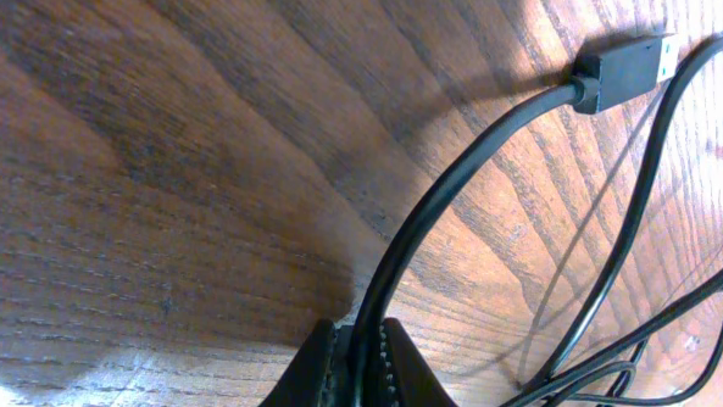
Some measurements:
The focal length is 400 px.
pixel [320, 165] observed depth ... 0.073 meters
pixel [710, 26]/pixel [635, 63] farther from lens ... Pixel [710, 26]
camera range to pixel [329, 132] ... 0.071 meters
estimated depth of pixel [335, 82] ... 0.067 meters
